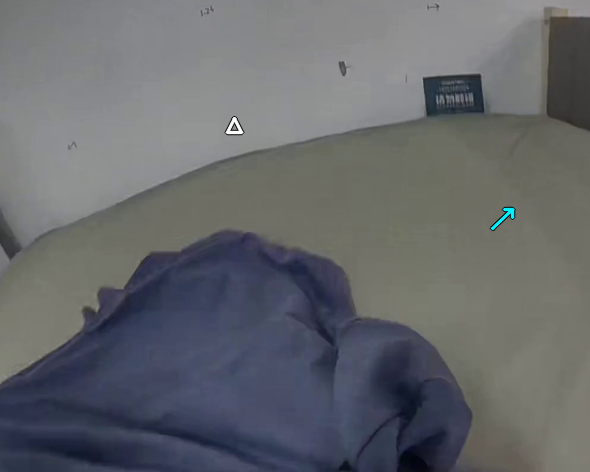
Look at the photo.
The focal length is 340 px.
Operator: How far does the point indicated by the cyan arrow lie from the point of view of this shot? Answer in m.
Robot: around 0.376 m
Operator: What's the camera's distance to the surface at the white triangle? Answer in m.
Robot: around 1.017 m
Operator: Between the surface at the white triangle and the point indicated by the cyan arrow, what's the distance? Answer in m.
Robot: around 0.847 m
